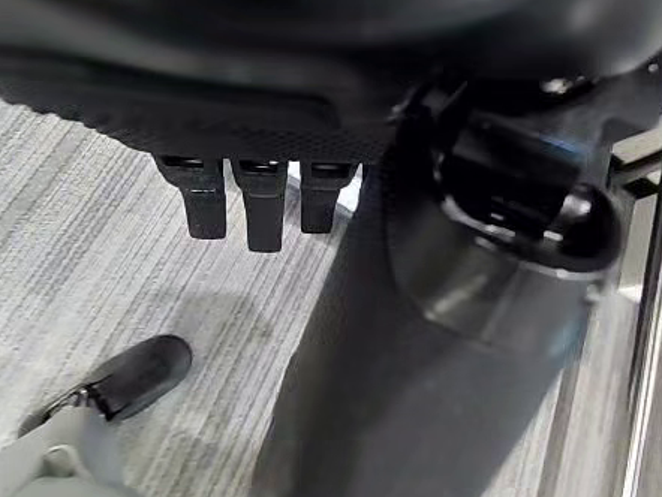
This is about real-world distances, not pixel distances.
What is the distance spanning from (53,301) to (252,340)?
0.259 m

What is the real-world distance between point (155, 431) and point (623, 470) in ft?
1.956

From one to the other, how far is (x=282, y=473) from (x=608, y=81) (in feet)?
0.323

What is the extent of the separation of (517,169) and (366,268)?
28 millimetres

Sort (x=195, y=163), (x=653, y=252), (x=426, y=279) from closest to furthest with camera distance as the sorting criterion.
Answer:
(x=426, y=279), (x=195, y=163), (x=653, y=252)

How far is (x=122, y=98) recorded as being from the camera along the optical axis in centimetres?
6.2

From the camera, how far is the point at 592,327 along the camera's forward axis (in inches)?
32.75

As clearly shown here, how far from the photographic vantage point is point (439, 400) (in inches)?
2.88

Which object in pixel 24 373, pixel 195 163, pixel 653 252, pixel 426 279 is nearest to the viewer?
pixel 426 279

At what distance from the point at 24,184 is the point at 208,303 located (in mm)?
285

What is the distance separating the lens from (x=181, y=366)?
1.938 ft

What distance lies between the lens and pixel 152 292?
0.610 m

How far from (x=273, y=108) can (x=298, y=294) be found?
0.613 m

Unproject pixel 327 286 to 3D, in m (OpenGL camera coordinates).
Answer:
(-0.001, -0.008, -0.091)

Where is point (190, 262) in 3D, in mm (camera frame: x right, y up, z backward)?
(-197, -20, -633)

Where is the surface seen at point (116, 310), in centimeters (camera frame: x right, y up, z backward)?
(-28.3, -8.2, -59.2)

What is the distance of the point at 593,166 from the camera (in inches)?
2.60

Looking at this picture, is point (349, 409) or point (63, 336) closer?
point (349, 409)

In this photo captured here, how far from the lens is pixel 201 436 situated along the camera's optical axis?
0.595 m

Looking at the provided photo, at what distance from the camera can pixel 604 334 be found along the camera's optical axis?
2.742 ft

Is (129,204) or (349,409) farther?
(129,204)

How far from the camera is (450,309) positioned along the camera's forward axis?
0.066m

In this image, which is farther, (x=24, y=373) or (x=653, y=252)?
(x=653, y=252)
